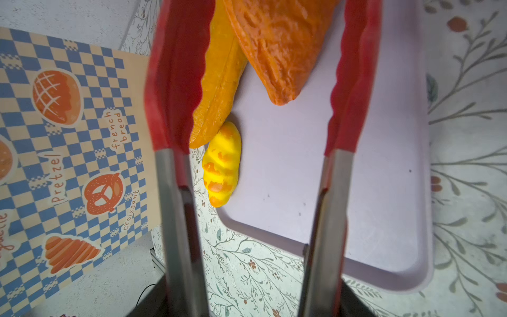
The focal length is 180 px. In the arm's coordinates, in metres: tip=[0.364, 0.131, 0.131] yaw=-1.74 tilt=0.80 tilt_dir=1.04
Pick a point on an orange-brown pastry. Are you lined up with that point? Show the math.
Orange-brown pastry: at (67, 252)
Spot straight below the gripper: (330, 189)
Error right in the image ~ -0.225 m
Error up in the image ~ -0.080 m
Image right, in the arm's axes = (cos(yaw), sin(yaw)) = (cos(-1.74), sin(-1.74)) = (-0.168, -0.986)
Image up, in the arm's axes = (-sin(yaw), cos(yaw)) = (0.986, -0.168)
Move = error right * image right + error up * image up = -0.225 * (-0.168, -0.986) + (-0.080) * (0.986, -0.168) = (-0.041, 0.235) m
Target = tip + move = (0.364, 0.131) + (-0.041, 0.235) = (0.323, 0.366) m
Distance to move = sqrt((-0.041)**2 + 0.235**2) = 0.239 m
Lined up (within 0.02 m)? 0.239 >= 0.02, so no
